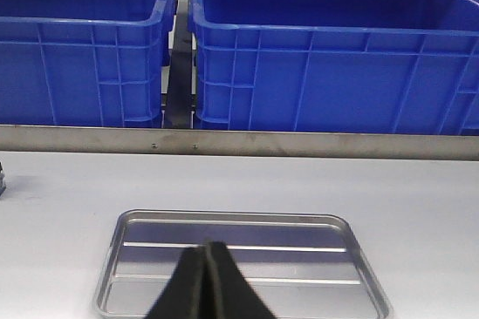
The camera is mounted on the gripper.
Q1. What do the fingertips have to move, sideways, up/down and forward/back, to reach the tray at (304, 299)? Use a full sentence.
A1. For the jaws to reach the tray at (304, 299), they need to travel 3.3 in right, 6.4 in down and 7.8 in forward.

